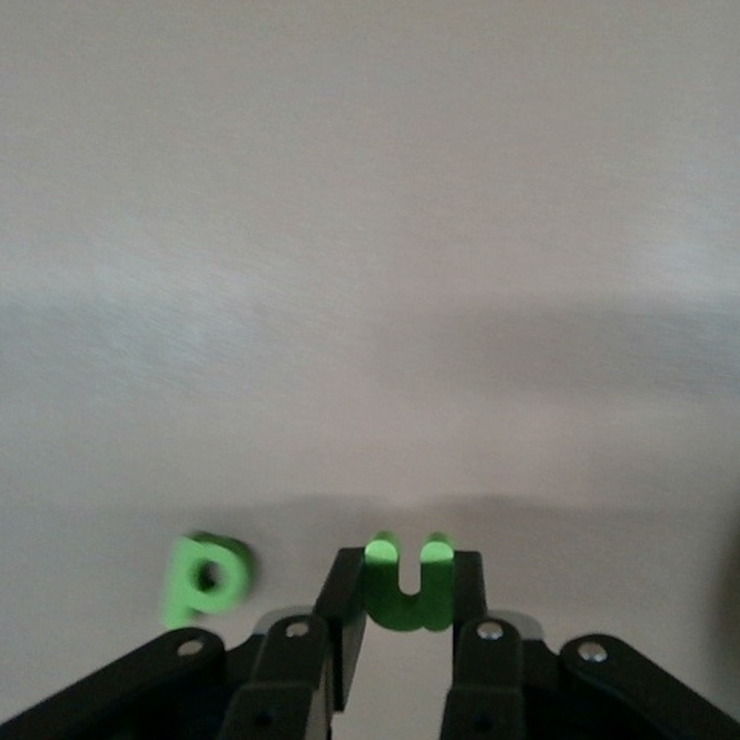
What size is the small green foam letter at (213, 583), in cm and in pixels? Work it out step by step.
True size ≈ 2.7 cm
Edge pixels: (167, 578), (250, 588)
Size in pixels = √((250 - 167)² + (588 - 578)²) = 84 px
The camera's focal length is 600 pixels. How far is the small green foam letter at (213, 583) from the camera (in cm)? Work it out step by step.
Distance = focal length × true size / size in pixels = 600 × 2.7 / 84 = 19.3 cm
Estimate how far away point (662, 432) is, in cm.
20.3
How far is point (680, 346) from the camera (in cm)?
20.0
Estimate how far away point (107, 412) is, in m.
0.201
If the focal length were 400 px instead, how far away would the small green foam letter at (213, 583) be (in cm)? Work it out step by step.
Distance = focal length × true size / size in pixels = 400 × 2.7 / 84 = 12.9 cm
